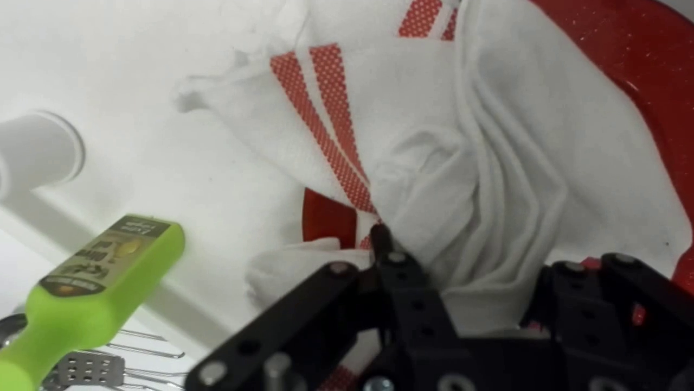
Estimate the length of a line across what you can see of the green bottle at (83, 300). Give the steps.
True span ≈ 4.6 cm
Edges: (58, 266), (112, 337)
Apparent span = √((112 - 58)² + (337 - 266)²) = 89 px
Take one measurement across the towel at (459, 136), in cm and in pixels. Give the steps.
True span ≈ 9.1 cm
Edges: (388, 225), (552, 21)
Apparent span = √((552 - 388)² + (225 - 21)²) = 262 px
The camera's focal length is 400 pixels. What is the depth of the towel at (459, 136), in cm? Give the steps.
Depth = focal length × true span / apparent span = 400 × 9.1 / 262 = 13.9 cm
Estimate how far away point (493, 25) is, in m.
0.132
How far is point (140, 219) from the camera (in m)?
0.253
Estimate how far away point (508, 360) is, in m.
0.087
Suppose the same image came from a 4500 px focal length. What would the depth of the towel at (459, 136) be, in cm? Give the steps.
Depth = focal length × true span / apparent span = 4500 × 9.1 / 262 = 156.3 cm
